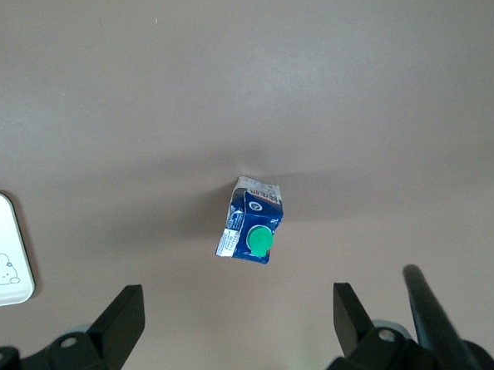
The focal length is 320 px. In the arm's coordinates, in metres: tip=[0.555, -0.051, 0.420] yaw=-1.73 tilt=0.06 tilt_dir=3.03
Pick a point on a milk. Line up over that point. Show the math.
Milk: pixel (251, 227)
Where the gripper would land: (250, 163)
Offset right in the picture: about 0.003 m
Offset up in the picture: about -0.051 m
Picture right, in the arm's axes = (cos(yaw), sin(yaw)) = (cos(-1.73), sin(-1.73)) = (-0.159, -0.987)
Picture up, in the arm's axes = (-sin(yaw), cos(yaw)) = (0.987, -0.159)
Move = offset right * picture right + offset up * picture up = 0.003 * (-0.159, -0.987) + (-0.051) * (0.987, -0.159) = (-0.051, 0.005) m
Goal = tip + move = (0.555, -0.051) + (-0.051, 0.005) = (0.504, -0.046) m
Length of the move = sqrt((-0.051)^2 + 0.005^2) = 0.051 m
Lined up to begin with (within 0.02 m)? 0.051 >= 0.02, so no
